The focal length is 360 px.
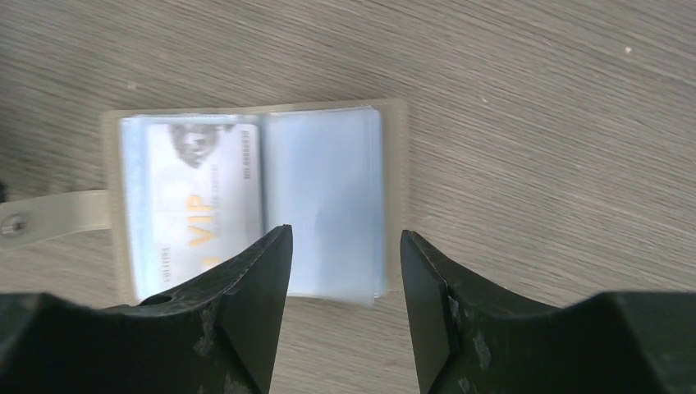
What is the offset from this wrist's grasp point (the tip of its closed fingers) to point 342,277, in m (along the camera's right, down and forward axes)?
(-0.001, 0.025, 0.041)

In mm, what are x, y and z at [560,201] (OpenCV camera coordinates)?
(126, 2, 210)

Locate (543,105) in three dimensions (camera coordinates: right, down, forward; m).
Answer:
(0.112, -0.054, 0.204)

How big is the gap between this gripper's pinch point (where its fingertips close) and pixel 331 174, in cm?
4.8

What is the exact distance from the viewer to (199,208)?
18.4cm

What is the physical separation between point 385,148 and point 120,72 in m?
0.146

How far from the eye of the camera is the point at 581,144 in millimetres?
208

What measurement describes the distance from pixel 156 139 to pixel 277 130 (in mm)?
61

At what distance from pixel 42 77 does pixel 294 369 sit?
0.208 meters

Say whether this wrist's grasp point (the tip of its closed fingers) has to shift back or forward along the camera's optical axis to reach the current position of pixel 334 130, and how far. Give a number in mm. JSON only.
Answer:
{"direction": "forward", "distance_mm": 36}

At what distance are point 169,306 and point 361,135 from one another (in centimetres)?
13.6

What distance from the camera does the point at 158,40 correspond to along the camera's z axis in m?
0.185

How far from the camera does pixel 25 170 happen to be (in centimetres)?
18.5

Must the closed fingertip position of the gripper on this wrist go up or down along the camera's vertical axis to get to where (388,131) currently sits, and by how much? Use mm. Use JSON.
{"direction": "up", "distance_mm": 54}

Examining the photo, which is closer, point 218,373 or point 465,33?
point 218,373

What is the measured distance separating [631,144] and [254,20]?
0.229m

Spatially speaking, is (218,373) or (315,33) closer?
(218,373)

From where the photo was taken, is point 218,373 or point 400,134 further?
point 400,134

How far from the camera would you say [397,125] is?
0.650 ft

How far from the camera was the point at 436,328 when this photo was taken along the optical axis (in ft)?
0.289

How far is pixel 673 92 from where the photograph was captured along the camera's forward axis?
0.210m

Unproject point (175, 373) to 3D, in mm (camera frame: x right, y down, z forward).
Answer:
(-29, 29, 58)

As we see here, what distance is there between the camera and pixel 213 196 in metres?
0.184

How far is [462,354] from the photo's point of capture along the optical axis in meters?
0.068

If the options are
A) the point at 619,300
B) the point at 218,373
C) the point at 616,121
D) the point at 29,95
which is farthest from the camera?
the point at 616,121

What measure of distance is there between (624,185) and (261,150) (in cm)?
21.4

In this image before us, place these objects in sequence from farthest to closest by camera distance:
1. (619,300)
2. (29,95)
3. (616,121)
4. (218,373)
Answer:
(616,121)
(29,95)
(218,373)
(619,300)
